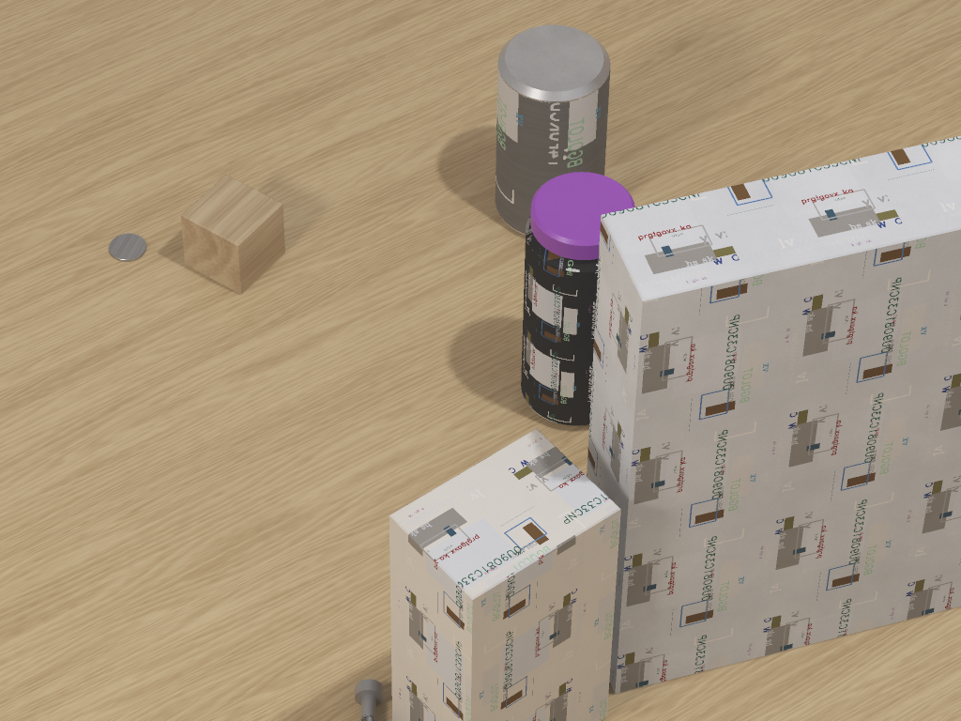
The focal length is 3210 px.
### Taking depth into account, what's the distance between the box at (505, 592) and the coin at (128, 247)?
0.5m

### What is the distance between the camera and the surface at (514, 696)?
1.6m

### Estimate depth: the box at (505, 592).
1.6m

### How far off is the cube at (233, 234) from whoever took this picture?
1.9m

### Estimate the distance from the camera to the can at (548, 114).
1.9m

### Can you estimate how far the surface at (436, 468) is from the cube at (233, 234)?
0.2m

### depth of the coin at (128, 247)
1.9m

